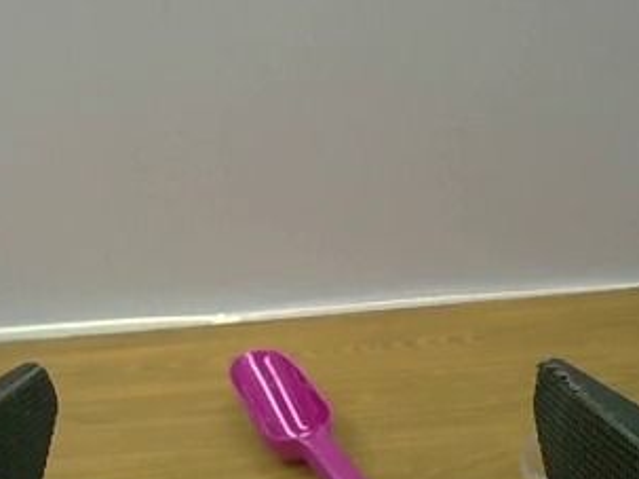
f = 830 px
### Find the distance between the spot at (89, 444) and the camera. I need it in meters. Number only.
0.734

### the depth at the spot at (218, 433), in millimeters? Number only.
716

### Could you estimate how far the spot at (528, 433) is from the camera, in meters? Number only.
0.651

